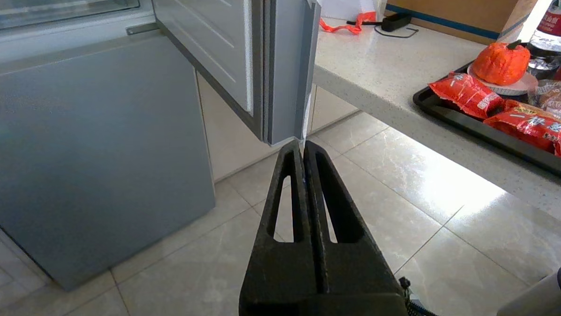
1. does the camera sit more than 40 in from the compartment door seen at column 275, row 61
No.
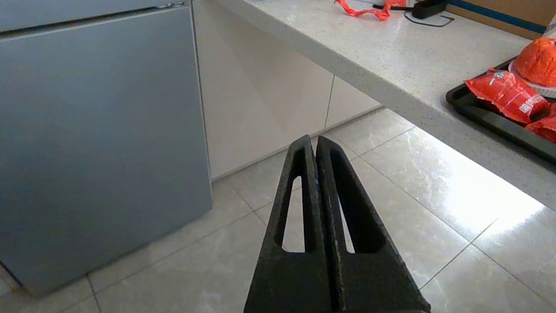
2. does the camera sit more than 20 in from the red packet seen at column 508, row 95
No.
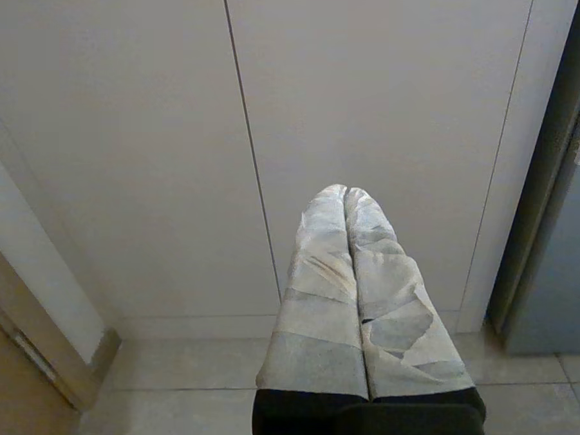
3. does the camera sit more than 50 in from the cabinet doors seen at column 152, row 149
No.
